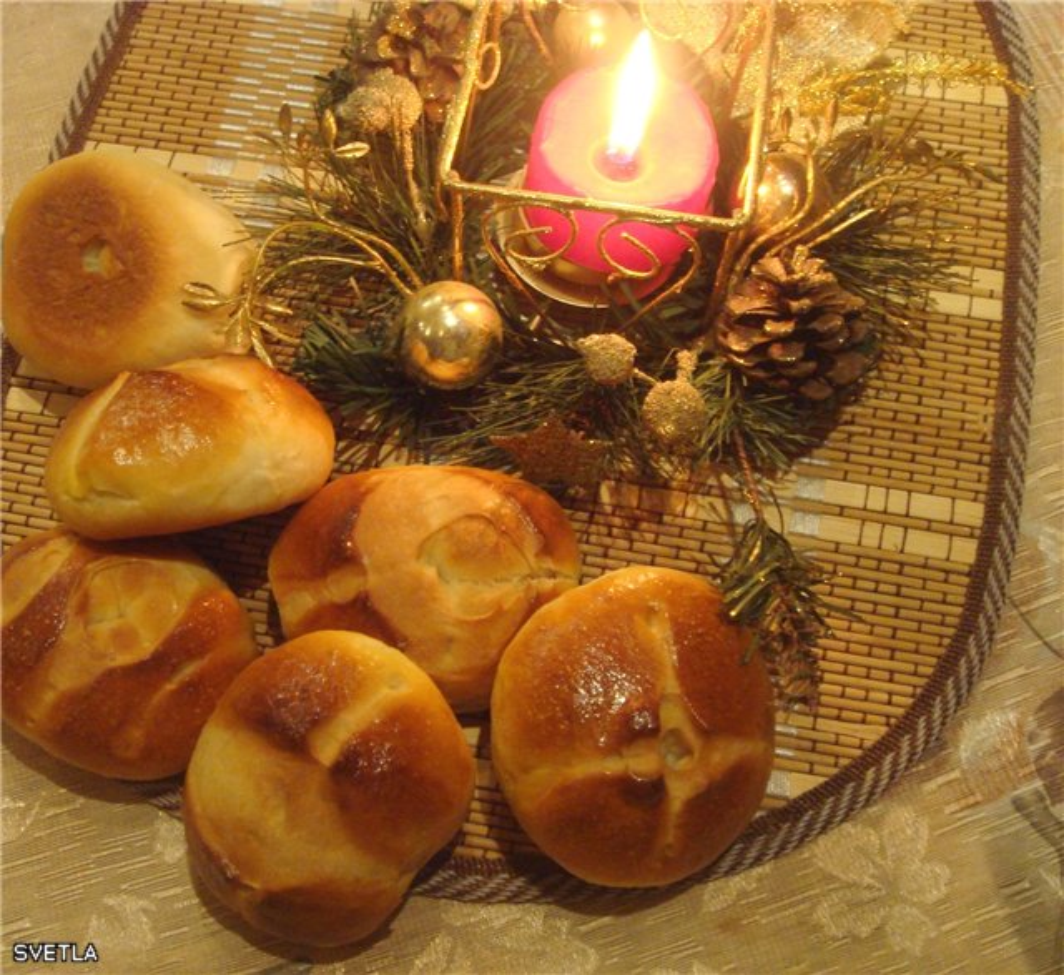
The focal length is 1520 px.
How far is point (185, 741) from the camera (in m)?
0.447
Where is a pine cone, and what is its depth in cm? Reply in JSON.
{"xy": [795, 328], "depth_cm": 46.1}
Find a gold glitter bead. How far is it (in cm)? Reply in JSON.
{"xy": [675, 415], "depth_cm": 45.1}
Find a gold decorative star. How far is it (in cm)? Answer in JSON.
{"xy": [556, 455], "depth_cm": 46.3}
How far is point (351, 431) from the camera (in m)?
0.500
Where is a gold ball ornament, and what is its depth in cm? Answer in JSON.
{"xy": [448, 335], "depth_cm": 45.6}
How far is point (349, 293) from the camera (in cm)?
51.4
